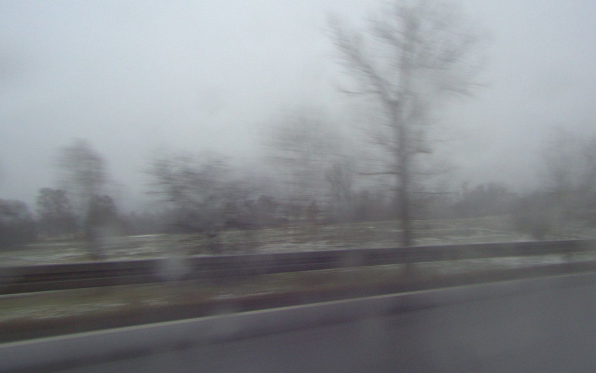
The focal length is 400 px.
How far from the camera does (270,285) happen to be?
28470 mm

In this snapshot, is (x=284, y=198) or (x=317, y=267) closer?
(x=317, y=267)

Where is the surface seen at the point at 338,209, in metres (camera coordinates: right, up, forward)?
(1.46, -0.82, 14.69)

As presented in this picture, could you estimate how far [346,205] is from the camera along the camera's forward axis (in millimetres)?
14566

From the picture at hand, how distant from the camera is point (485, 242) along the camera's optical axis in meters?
9.05

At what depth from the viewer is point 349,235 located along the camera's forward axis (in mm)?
13953

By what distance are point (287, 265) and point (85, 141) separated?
29.7 metres

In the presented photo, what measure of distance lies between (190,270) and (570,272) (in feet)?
28.7

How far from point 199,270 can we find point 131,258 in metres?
0.93

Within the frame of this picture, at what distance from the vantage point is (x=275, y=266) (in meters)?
6.21

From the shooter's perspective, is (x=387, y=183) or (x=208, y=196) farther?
(x=208, y=196)

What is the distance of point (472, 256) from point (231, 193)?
2539cm

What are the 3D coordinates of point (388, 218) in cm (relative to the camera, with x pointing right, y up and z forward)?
(680, -232, 3009)

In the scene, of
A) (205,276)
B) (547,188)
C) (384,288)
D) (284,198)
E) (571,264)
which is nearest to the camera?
(205,276)

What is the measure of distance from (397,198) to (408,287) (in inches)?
927

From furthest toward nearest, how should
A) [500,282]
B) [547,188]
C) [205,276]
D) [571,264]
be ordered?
[547,188] > [571,264] > [500,282] > [205,276]

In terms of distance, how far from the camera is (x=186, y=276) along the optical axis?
5428mm

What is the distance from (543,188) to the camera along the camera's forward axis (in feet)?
68.2

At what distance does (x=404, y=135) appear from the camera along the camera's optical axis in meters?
29.0

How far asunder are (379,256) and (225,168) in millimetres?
28381

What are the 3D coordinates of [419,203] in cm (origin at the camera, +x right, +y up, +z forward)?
(914, -124, 3026)

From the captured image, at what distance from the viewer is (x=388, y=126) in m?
30.3

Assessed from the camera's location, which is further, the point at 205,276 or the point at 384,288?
the point at 384,288
